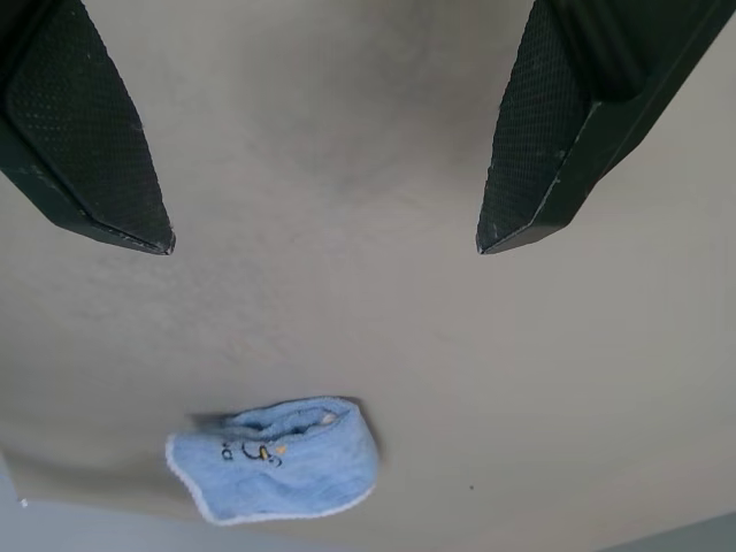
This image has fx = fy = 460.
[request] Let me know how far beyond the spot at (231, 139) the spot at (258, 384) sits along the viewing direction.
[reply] Approximately 15.0 centimetres.
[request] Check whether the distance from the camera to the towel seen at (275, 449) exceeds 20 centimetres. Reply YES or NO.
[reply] YES.
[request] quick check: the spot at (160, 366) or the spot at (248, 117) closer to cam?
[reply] The spot at (248, 117).
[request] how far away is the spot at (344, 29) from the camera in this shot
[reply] Approximately 15.1 centimetres.
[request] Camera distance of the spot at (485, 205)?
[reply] Approximately 10.1 centimetres.
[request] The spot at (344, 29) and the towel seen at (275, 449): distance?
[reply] Approximately 27.6 centimetres.
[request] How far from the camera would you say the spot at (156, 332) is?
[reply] Approximately 29.4 centimetres.
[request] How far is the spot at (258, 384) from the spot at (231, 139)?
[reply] Approximately 20.5 centimetres.
